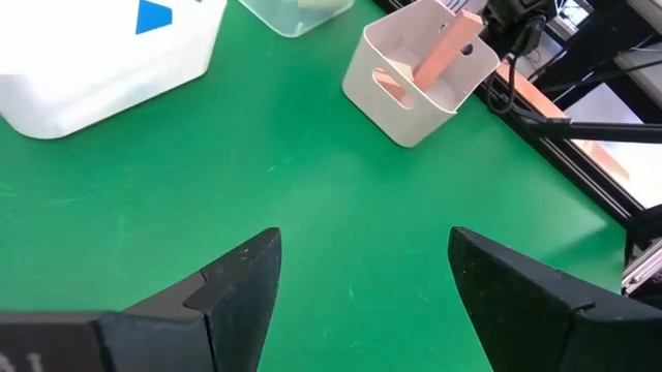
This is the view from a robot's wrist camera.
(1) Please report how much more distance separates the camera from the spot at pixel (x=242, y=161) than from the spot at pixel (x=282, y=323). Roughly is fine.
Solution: 0.06 m
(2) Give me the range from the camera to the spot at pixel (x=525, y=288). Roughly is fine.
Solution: 0.07 m
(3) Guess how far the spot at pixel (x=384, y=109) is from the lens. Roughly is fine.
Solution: 0.39 m
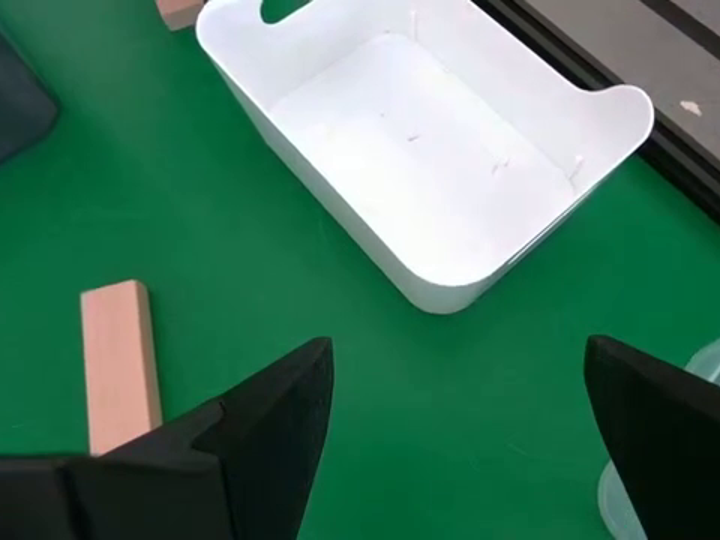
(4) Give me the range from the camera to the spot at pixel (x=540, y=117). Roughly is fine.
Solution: 0.27 m
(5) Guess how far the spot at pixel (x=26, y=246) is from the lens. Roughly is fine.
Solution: 0.30 m
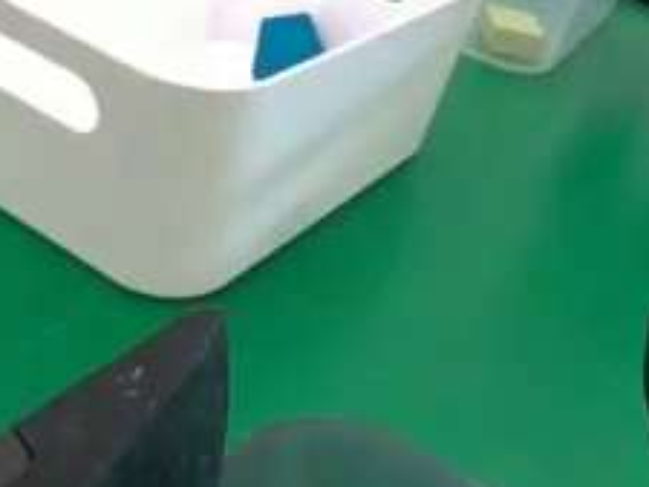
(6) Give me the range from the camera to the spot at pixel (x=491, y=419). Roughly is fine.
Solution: 0.29 m
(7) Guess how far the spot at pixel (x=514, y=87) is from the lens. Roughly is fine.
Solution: 0.50 m
